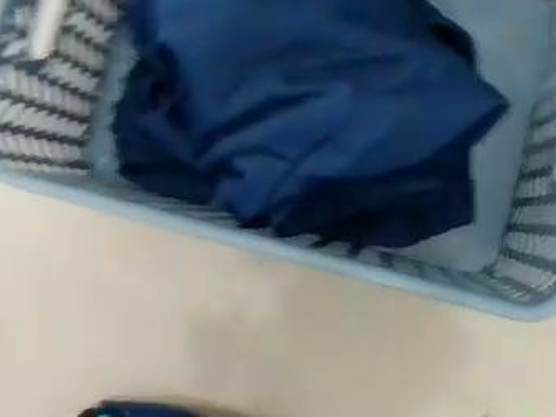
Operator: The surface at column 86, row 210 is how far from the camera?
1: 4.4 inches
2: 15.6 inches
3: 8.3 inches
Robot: 2
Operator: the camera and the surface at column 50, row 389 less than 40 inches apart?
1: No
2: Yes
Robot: 2
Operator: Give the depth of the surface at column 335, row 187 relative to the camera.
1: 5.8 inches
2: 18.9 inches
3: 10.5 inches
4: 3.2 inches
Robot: 3
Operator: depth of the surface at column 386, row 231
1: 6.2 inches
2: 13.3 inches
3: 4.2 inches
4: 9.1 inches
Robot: 2
